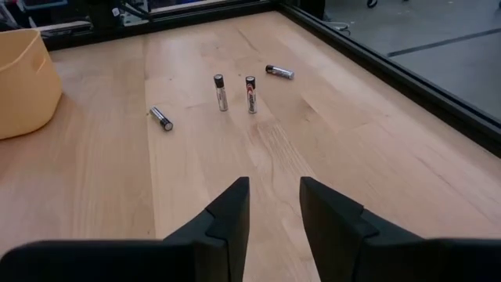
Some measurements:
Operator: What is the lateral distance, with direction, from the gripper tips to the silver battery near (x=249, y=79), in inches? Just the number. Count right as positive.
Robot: -0.5
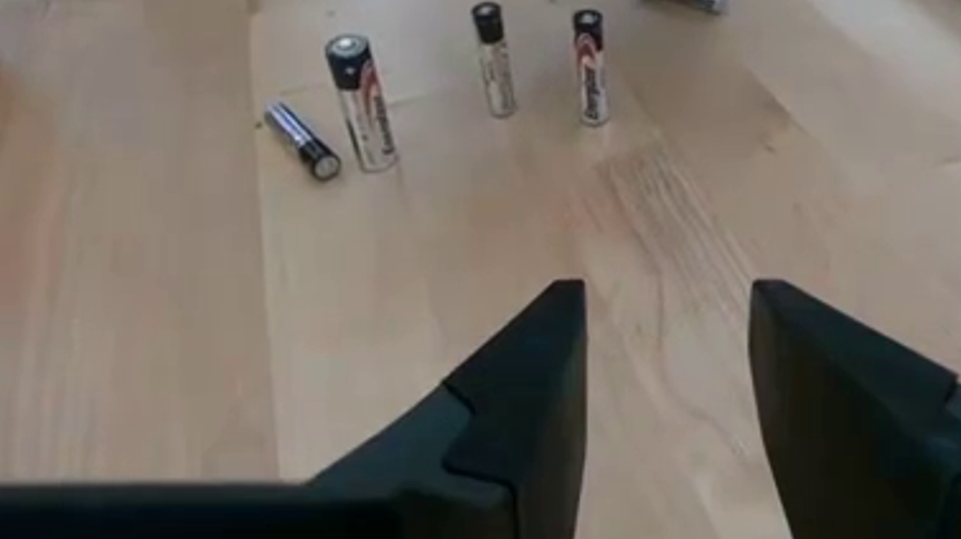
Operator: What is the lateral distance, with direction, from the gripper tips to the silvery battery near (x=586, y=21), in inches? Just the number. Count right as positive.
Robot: -0.5
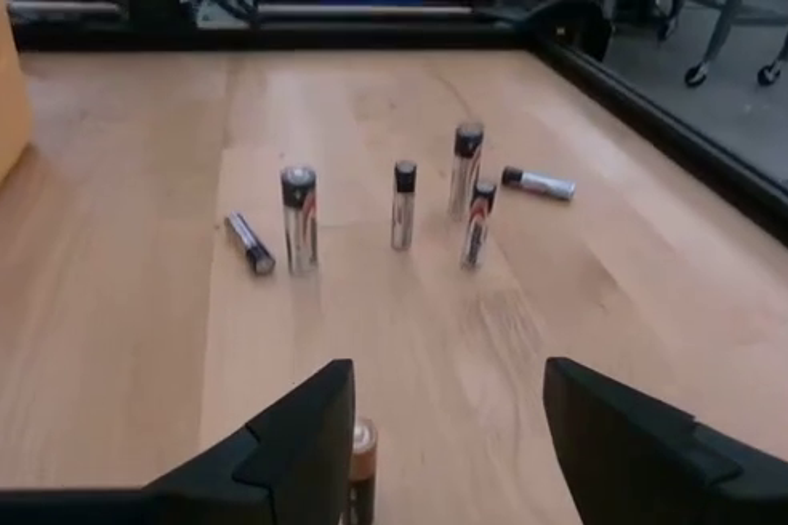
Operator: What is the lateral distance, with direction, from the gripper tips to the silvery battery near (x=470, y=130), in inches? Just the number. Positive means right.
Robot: 0.9
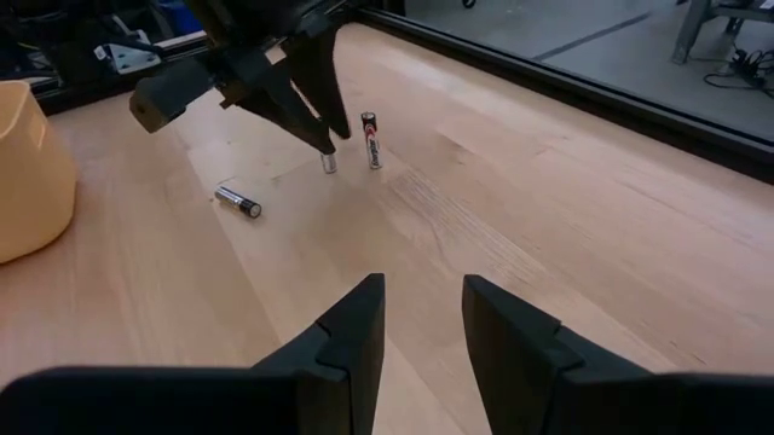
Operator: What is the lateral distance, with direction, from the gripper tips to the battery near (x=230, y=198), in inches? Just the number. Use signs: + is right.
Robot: -5.0
